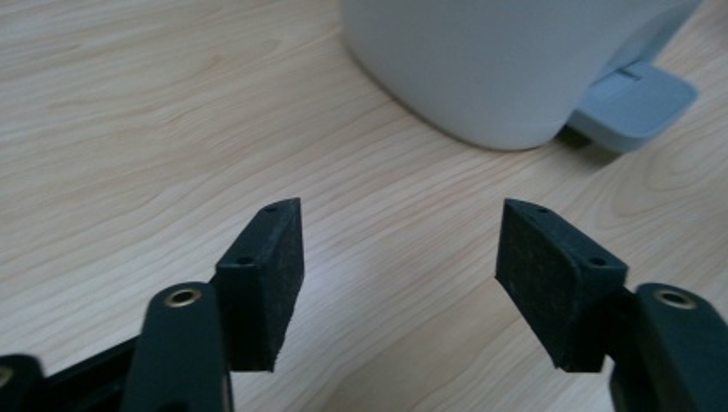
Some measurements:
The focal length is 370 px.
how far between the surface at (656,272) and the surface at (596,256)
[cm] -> About 13.3cm.
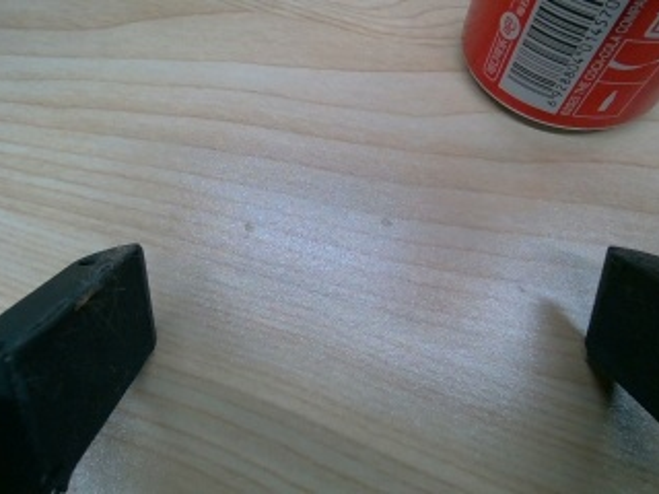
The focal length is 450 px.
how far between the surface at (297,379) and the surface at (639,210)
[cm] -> About 9.2cm.
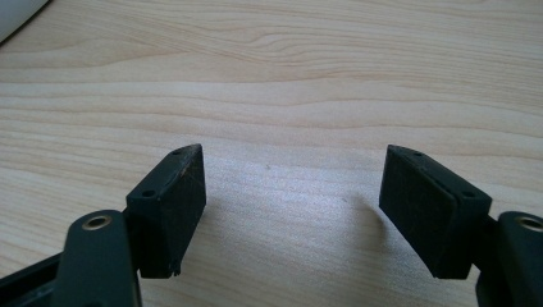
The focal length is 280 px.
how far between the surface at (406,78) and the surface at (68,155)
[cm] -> About 16.7cm.
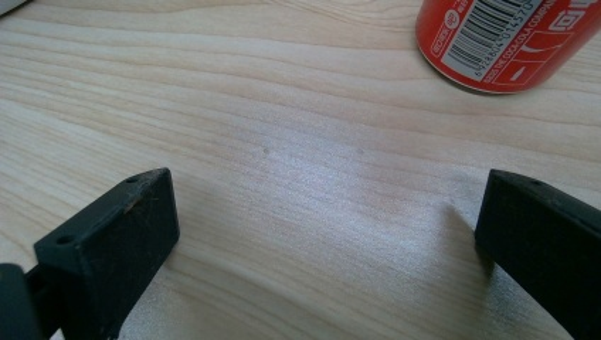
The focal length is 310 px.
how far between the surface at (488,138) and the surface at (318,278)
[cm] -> About 7.9cm.
